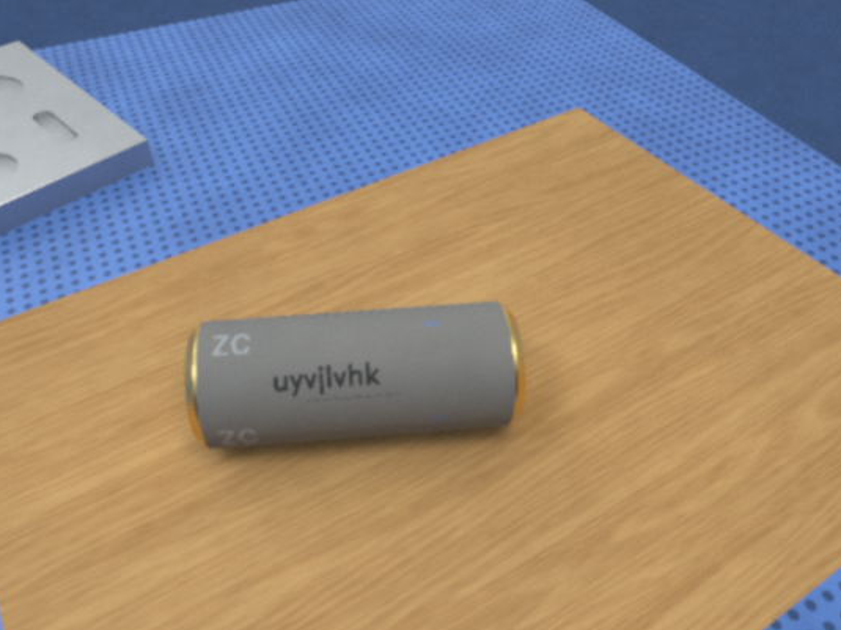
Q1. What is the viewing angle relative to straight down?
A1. approx. 43 deg

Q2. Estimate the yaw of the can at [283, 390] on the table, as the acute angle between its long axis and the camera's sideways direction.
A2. approx. 7 deg

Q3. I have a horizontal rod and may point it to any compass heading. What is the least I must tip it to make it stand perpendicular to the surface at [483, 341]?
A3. approx. 71 deg

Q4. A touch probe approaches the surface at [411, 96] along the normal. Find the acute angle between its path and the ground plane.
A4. approx. 90 deg

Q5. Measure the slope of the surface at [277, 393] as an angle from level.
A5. approx. 50 deg

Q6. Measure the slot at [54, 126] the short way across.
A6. approx. 0.5 inches

